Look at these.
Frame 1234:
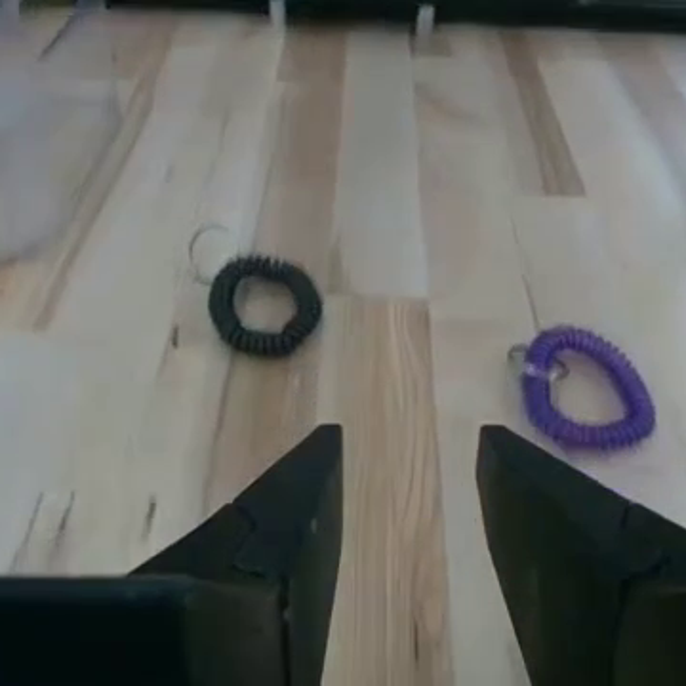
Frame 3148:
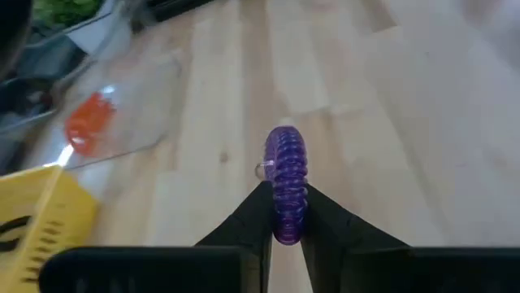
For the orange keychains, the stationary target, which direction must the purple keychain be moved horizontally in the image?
left
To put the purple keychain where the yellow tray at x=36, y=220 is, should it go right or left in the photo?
left
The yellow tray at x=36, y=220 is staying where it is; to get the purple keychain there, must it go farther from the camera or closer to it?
farther
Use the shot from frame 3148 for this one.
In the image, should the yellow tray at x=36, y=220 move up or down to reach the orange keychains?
up
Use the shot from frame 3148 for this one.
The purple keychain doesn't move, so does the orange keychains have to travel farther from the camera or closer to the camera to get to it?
closer
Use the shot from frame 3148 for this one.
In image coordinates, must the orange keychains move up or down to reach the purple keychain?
down
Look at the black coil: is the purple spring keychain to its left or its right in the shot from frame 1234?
right
